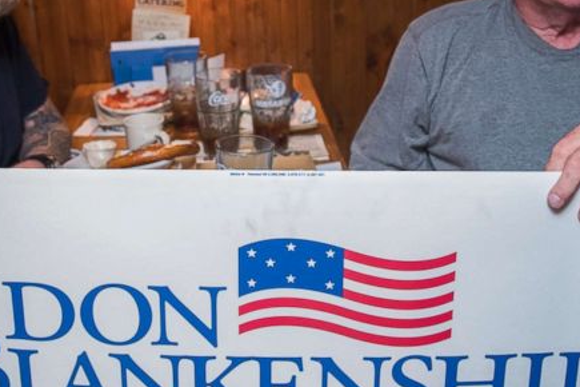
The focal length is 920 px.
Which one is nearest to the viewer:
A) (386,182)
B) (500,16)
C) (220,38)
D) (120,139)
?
(386,182)

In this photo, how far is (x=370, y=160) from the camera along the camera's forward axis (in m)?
1.78

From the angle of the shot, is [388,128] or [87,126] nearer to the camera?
[388,128]

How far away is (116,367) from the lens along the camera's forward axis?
107cm

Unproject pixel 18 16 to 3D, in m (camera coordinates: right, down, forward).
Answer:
(-0.95, -0.62, 3.16)

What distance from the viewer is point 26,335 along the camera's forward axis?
3.47 ft

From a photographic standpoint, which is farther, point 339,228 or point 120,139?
point 120,139

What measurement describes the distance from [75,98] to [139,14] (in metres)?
0.39

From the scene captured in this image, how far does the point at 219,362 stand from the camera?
1.07m

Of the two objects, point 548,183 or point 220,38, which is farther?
point 220,38

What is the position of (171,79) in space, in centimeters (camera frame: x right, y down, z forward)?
(-31, -30, 238)

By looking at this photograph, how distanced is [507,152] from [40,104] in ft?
4.12

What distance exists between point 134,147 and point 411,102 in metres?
0.79

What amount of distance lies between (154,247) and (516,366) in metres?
0.44

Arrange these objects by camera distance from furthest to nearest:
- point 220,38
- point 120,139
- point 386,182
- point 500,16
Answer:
point 220,38
point 120,139
point 500,16
point 386,182

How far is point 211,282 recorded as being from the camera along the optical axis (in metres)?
1.03

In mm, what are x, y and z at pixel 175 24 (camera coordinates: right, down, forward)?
(-399, -586, 3158)

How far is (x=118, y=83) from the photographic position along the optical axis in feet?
9.23

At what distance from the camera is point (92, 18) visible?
3.22 meters

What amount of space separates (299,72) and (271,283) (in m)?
2.34

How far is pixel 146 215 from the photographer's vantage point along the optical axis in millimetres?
994

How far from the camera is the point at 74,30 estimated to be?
323cm

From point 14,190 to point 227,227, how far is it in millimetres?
234
